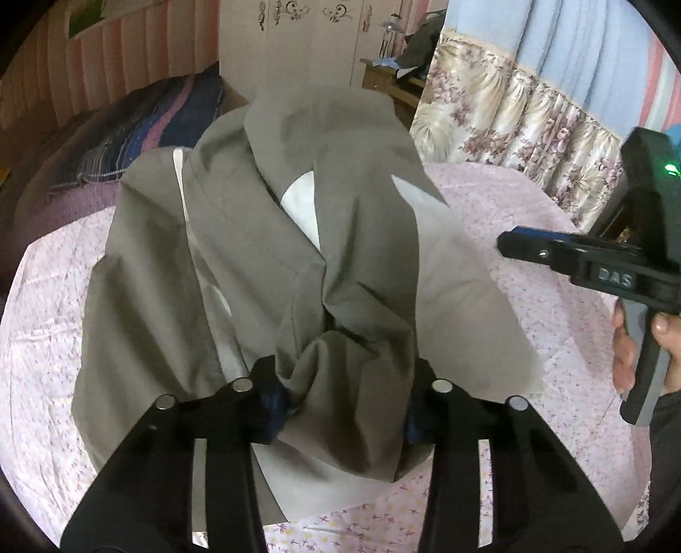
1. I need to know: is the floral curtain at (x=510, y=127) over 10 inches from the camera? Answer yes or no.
Yes.
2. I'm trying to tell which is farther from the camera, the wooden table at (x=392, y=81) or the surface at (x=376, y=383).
wooden table at (x=392, y=81)
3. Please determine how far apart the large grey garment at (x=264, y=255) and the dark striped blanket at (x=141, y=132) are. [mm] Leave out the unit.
1291
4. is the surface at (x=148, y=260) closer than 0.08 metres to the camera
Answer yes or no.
No.
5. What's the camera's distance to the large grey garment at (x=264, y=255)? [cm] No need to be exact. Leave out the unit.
15
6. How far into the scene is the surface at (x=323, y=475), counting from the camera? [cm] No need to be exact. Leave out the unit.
11
